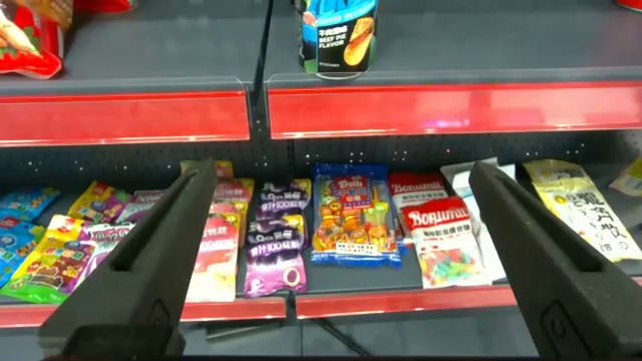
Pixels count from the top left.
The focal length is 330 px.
Which object, the spot at pixel column 270, row 93 or the spot at pixel column 579, row 207, has more distance to the camera?
spot at pixel column 579, row 207
Tell me which of the spot at pixel column 577, row 344 and the spot at pixel column 509, row 47 sits nearer to the lens.
spot at pixel column 577, row 344
Depth estimate for the spot at pixel column 322, row 14, please. In meters, please. Just the number.
0.233
depth from camera for the spot at pixel column 180, row 16
In meters, please. Just the number.
0.361
Give me the depth of the spot at pixel column 236, row 216. In meters, please. Just the number.
0.634
